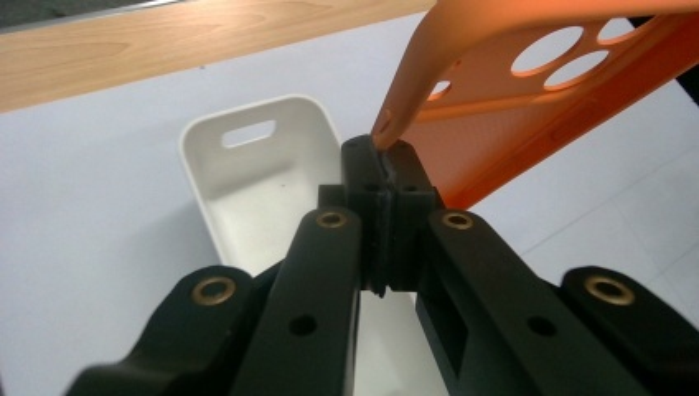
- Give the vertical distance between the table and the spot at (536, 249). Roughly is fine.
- Its height is 0 centimeters.
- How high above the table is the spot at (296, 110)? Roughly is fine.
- It's 8 centimeters up.
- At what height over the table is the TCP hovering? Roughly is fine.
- The drop is 20 centimeters.
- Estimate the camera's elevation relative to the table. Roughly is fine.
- The camera is at 30 centimeters.
